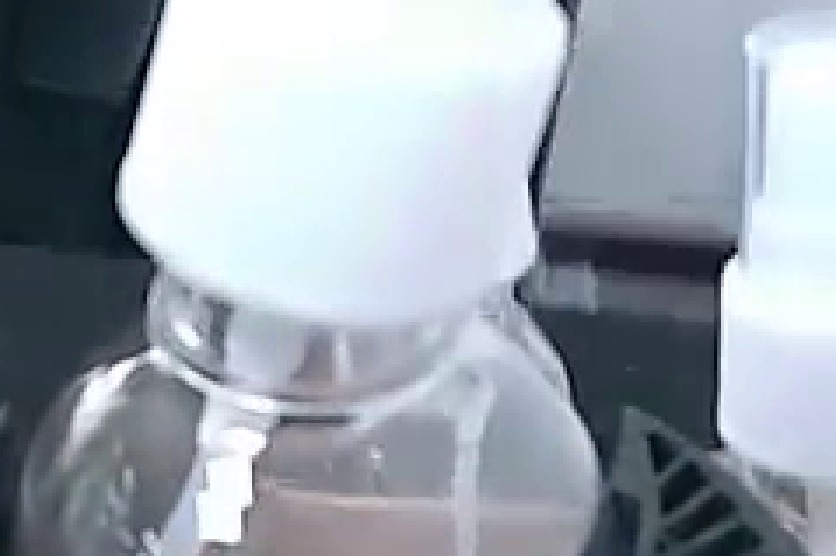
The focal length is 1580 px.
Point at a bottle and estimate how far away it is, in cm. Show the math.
Location: (309, 515)
Opposite edges: (26, 480), (596, 480)
Span in the image = 596 − 26 = 570 px
True span ≈ 4.1 cm
Distance from the camera = focal length × true span / span in the image = 1580 × 4.1 / 570 = 11.4 cm
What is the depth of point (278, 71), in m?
0.095
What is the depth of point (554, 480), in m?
0.112
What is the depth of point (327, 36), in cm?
9.3
